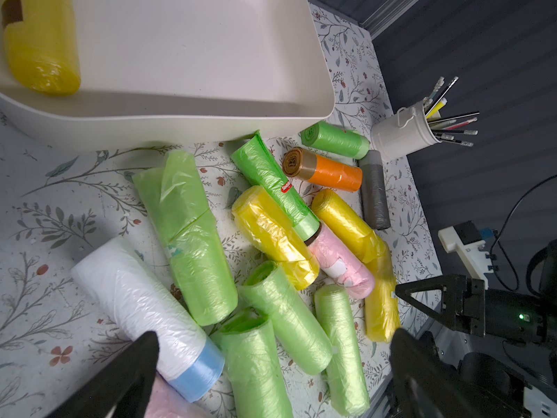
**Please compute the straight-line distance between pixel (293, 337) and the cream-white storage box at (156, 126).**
9.5 in.

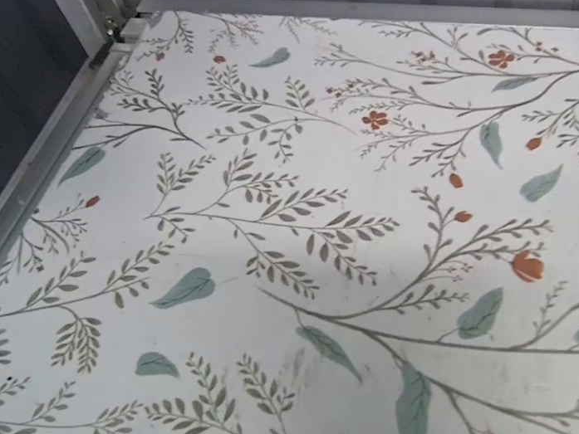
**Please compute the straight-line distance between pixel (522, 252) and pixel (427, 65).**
5.6 in.

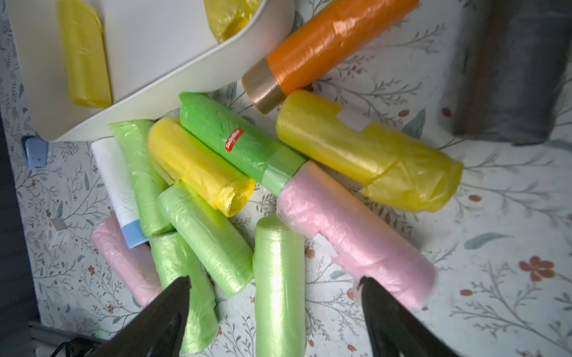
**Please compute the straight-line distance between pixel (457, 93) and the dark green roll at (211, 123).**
8.8 in.

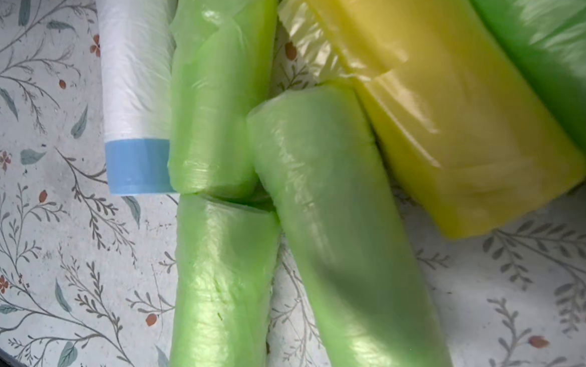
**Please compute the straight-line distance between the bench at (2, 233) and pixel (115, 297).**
5.3 in.

